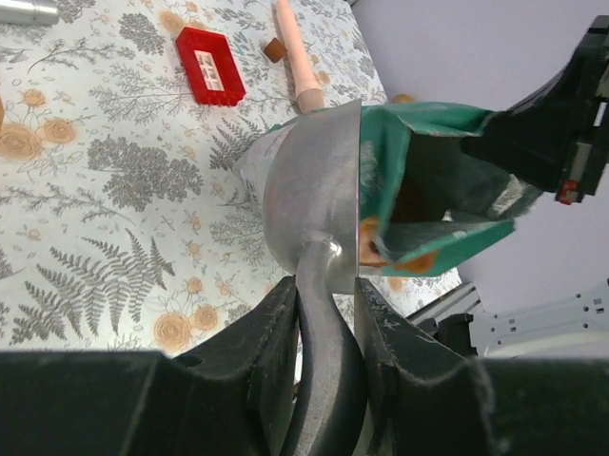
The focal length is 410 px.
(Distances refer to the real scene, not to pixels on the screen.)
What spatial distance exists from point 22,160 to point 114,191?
0.084m

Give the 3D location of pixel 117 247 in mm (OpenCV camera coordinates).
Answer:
(-193, 20, 436)

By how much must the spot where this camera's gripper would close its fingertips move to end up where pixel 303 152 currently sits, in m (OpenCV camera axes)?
(-0.008, -0.050, 0.013)

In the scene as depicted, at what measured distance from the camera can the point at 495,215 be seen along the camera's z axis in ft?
1.016

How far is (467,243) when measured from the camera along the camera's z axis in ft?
0.942

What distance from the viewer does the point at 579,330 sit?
17.14 inches

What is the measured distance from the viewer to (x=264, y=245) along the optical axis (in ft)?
1.831

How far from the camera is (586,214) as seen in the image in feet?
2.377

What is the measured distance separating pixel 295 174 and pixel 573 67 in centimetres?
17.8

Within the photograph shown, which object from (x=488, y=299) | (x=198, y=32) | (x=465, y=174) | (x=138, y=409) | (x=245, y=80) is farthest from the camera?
(x=488, y=299)

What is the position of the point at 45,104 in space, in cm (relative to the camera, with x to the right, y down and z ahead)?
(-26.7, -12.7, 43.9)

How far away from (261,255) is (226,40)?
1.035 ft

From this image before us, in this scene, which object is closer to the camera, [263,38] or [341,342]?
[341,342]

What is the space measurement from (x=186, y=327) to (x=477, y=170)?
0.335 m

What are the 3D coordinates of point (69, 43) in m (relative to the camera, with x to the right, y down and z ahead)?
(-0.265, -0.210, 0.480)

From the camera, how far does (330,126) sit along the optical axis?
16.6 cm

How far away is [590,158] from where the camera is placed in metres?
0.231

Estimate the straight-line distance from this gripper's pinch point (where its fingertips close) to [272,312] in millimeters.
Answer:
47

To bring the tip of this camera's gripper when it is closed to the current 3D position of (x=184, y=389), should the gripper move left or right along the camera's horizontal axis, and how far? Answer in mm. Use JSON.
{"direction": "left", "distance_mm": 21}

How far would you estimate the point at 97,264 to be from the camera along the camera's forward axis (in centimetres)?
41.8

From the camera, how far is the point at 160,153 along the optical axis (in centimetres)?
50.5

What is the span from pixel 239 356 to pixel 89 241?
15.73 inches

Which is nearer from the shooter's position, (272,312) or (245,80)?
(272,312)

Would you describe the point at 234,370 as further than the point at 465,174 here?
No

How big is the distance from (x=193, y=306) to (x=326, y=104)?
1.532 ft

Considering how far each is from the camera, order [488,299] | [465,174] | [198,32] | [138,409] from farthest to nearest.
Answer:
[488,299], [198,32], [465,174], [138,409]

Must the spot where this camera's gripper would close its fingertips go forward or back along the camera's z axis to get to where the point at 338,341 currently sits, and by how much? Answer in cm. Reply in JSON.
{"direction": "back", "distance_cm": 4.5}
